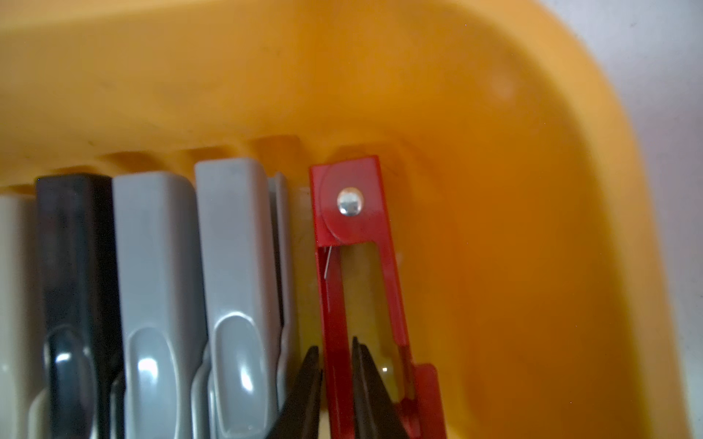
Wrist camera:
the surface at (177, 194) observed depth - 9 cm
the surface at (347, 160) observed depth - 9 cm
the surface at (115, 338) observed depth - 9 cm
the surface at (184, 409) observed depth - 9 cm
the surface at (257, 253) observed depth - 9 cm
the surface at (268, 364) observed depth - 9 cm
